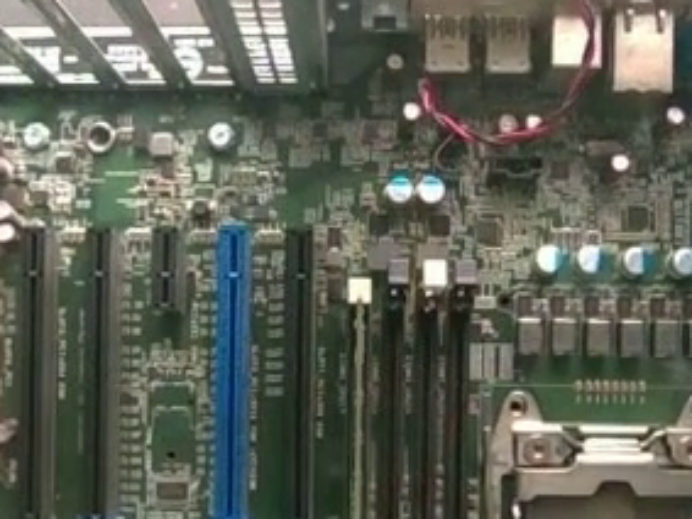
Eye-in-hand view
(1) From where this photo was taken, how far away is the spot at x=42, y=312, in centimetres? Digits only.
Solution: 29.2
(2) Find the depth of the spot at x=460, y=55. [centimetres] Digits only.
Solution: 29.2
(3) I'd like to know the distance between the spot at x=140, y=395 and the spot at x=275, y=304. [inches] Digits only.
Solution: 2.0
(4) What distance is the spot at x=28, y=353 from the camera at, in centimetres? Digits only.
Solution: 29.0
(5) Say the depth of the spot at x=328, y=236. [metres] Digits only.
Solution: 0.303
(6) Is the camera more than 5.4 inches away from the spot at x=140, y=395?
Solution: yes
